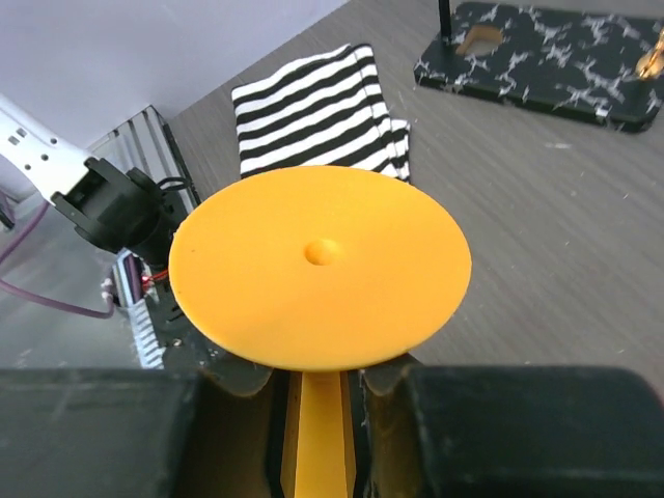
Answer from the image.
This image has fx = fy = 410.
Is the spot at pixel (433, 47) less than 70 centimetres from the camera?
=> yes
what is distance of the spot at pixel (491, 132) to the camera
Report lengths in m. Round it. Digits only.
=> 0.45
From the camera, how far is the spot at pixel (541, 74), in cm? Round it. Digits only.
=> 44
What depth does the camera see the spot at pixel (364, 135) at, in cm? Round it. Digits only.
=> 49
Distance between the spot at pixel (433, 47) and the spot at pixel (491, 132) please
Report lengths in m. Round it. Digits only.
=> 0.15
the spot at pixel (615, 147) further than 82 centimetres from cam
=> no
